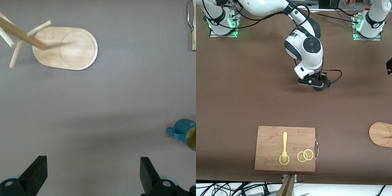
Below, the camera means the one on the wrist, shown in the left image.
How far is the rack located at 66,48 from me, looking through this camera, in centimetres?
roughly 53.1 centimetres
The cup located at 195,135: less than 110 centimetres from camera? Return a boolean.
true
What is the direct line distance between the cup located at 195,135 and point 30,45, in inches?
roughly 25.1 inches
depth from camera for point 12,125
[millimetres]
roughly 579 millimetres
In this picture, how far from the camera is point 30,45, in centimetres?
roughly 54.7 centimetres
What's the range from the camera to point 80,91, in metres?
roughly 0.551 metres
